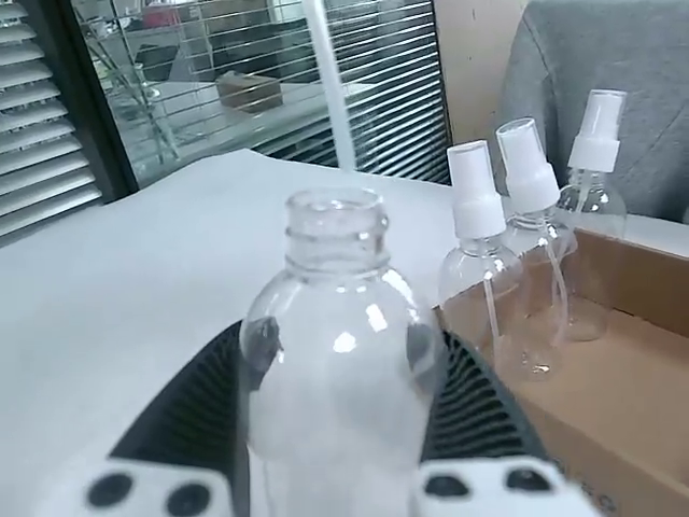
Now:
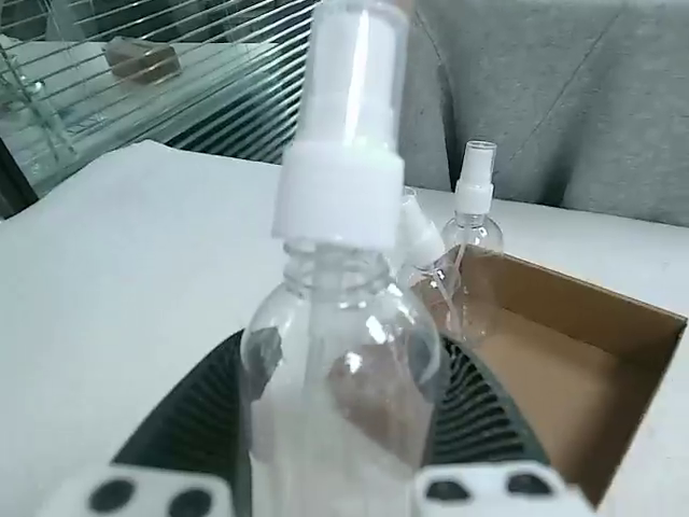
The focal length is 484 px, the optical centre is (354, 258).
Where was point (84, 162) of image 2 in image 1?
[184, 166]
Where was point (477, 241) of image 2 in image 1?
[595, 209]
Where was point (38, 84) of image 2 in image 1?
[155, 91]
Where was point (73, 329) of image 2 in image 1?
[144, 292]
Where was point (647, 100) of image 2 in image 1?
out of view
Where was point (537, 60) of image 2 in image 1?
[660, 64]
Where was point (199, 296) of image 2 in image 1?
[271, 276]
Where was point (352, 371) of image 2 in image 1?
moved
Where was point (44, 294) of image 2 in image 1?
[124, 263]
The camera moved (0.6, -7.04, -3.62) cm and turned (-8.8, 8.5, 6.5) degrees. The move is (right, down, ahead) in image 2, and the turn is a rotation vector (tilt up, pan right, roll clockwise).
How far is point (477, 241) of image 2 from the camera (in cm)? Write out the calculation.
Same point in image 1: (595, 209)
Lens distortion: small
Without the rotation = (595, 209) rotated by (8.8, -8.5, -6.5) degrees = (506, 115)
Parallax in y = 115 − 241 = -126 px
Pixels from centre = 115 − 258 = -143 px
Depth = (focal length × move down − pixels from centre × move ahead) ÷ parallax = (484 × (-7.04) − (-143) × (-3.62)) ÷ (-126) = (-3407.36 − 517.66) ÷ (-126) = -3925.02 ÷ (-126) = 31.2 cm
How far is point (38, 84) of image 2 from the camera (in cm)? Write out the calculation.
Same point in image 1: (155, 91)
Lens distortion: small
Without the rotation = (155, 91) rotated by (8.8, -8.5, -6.5) degrees = (21, 17)
Parallax in y = 17 − 84 = -67 px
Pixels from centre = 17 − 258 = -241 px
Depth = (focal length × move down − pixels from centre × move ahead) ÷ parallax = (484 × (-7.04) − (-241) × (-3.62)) ÷ (-67) = (-3407.36 − 872.42) ÷ (-67) = -4279.78 ÷ (-67) = 63.9 cm
